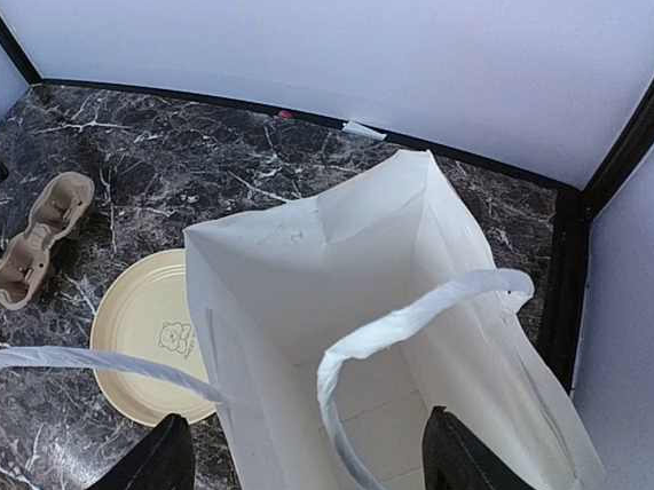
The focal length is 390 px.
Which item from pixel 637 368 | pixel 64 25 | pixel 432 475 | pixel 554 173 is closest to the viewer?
pixel 432 475

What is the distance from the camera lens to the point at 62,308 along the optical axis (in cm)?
43.0

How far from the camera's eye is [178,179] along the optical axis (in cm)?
50.9

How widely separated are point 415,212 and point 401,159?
0.107 ft

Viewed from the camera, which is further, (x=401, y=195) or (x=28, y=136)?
(x=28, y=136)

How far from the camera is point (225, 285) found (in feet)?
0.593

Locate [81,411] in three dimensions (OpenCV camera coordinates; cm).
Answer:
(-28.2, 19.6, 36.6)

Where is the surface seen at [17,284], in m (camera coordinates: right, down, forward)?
(-0.430, 0.058, 0.427)

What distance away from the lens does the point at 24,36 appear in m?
0.613

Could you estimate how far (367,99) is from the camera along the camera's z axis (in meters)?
0.502

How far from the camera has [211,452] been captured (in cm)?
34.5

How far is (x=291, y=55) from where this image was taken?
48.1 cm

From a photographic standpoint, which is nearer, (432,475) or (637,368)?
(432,475)

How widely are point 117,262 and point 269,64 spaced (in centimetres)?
34.0

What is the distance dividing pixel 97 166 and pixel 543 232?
64.5 centimetres

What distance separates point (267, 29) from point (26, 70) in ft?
2.392

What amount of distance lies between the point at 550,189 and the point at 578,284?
5.11 inches

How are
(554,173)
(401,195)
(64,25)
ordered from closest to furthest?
(401,195) → (554,173) → (64,25)

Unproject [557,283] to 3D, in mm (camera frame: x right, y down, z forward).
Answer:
(276, 47, 416)

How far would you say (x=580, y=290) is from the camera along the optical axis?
0.430m

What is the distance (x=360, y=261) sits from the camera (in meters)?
0.203

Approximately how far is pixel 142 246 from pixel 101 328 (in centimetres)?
12.0
